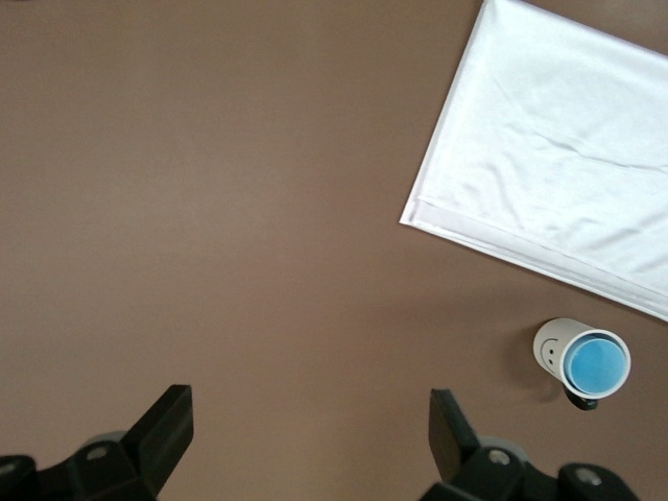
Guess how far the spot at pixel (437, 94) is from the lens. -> 589 millimetres.
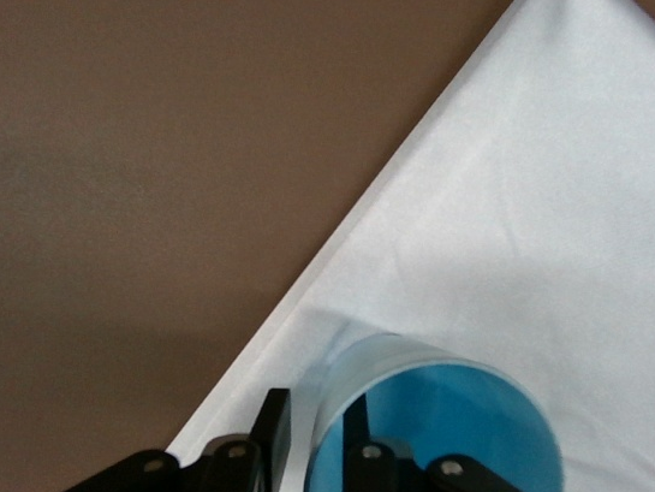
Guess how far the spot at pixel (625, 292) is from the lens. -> 219 millimetres.
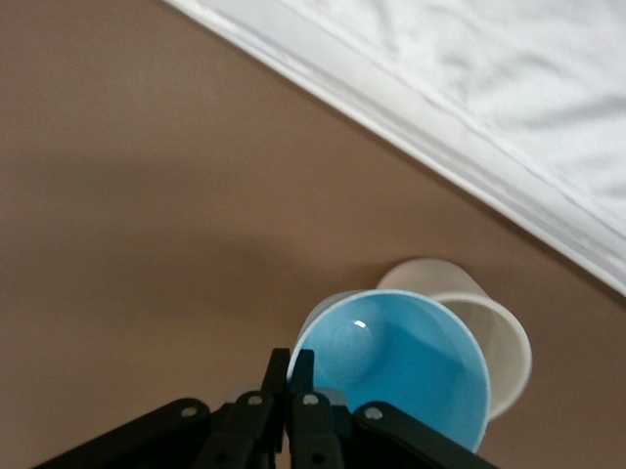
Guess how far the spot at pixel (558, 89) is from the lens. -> 258 millimetres.
